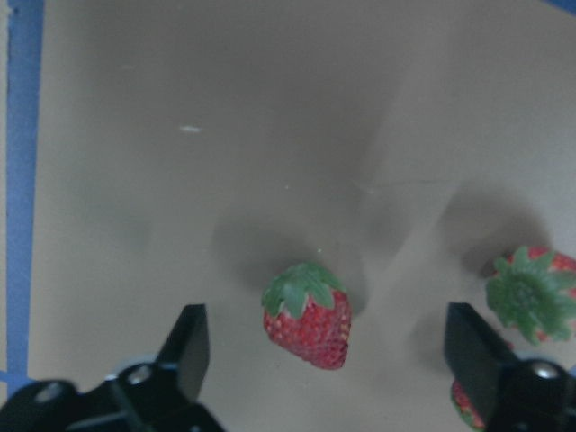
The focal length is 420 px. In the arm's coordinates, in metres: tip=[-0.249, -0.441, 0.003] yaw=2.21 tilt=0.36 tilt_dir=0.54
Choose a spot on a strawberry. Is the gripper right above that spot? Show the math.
Strawberry: at (304, 301)
Spot straight below the gripper: (325, 316)
Gap right in the image ≈ -0.007 m
Gap up in the image ≈ 0.019 m
Image right, in the arm's axes = (cos(yaw), sin(yaw)) = (cos(2.21), sin(2.21)) = (-0.597, 0.803)
Image up, in the arm's axes = (-sin(yaw), cos(yaw)) = (-0.803, -0.597)
Move = gap right × image right + gap up × image up = -0.007 × (-0.597, 0.803) + 0.019 × (-0.803, -0.597) = (-0.011, -0.017) m
New position = tip + move = (-0.249, -0.441) + (-0.011, -0.017) = (-0.260, -0.458) m
Distance to move = √((-0.011)² + (-0.017)²) = 0.02025 m
Lined up (within 0.02 m)? 0.02025 ≥ 0.02, so no
